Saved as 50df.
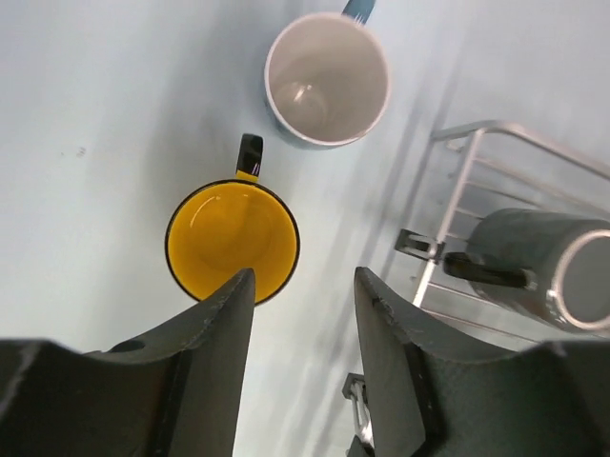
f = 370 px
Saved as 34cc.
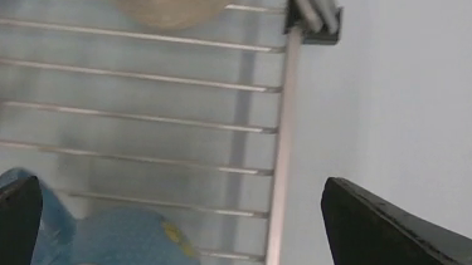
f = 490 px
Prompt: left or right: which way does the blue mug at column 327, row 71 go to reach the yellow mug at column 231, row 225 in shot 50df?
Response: left

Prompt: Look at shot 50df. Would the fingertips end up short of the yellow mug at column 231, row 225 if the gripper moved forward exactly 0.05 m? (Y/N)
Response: Y

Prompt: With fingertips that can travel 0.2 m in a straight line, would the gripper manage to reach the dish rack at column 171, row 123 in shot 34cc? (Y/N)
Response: Y

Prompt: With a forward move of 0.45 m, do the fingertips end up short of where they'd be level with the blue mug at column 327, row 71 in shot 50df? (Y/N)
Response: N

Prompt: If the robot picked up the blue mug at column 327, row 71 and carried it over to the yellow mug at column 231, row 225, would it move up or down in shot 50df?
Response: down

